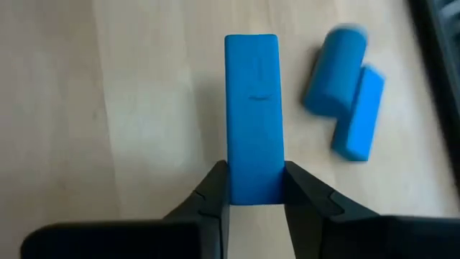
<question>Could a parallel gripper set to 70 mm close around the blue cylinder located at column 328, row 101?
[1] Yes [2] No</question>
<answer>[1] Yes</answer>
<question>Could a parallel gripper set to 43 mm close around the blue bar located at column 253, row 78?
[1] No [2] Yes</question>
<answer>[2] Yes</answer>
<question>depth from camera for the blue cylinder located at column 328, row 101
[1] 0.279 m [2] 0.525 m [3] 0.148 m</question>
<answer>[3] 0.148 m</answer>
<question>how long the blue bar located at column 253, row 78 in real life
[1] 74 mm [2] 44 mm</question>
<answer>[1] 74 mm</answer>
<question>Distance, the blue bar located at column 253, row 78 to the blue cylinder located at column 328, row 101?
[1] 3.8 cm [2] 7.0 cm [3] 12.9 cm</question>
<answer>[2] 7.0 cm</answer>
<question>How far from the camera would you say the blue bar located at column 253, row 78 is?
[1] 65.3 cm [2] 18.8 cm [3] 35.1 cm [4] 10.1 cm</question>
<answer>[4] 10.1 cm</answer>
